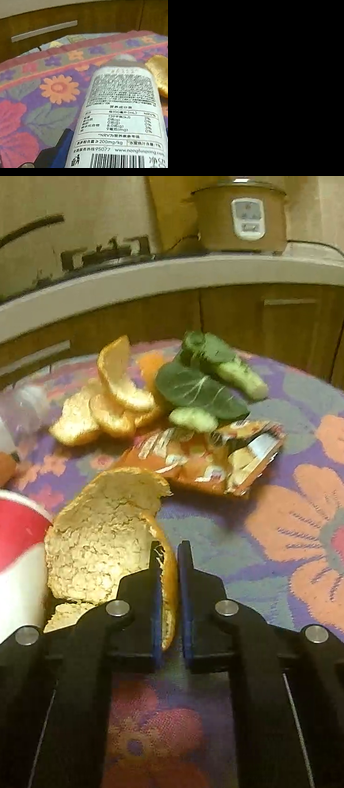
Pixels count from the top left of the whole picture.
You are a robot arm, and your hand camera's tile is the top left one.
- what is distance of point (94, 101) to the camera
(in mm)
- 121 mm.
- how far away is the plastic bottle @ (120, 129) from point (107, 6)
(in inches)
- 14.8 in.
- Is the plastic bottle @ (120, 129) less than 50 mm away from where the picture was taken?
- Nope.
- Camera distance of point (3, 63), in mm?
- 291 mm.
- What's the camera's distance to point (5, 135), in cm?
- 18.1 cm.
